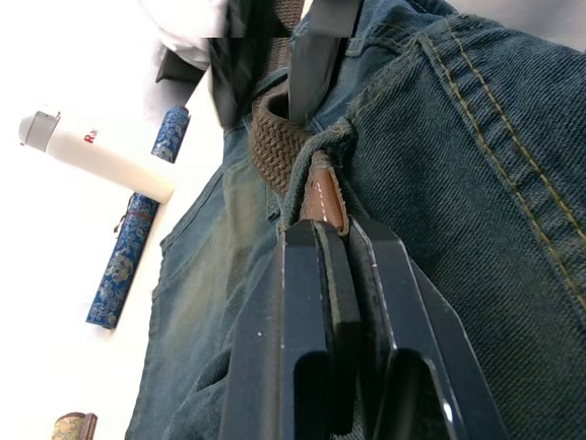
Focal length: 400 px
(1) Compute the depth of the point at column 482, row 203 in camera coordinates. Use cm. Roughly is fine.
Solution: That's 9 cm.
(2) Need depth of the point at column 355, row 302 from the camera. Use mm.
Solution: 65 mm, roughly.
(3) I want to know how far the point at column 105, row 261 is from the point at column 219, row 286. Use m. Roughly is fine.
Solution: Looks like 0.47 m.
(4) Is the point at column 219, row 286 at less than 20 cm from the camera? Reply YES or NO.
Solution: NO
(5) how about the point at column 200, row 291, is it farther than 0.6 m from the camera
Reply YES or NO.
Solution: NO
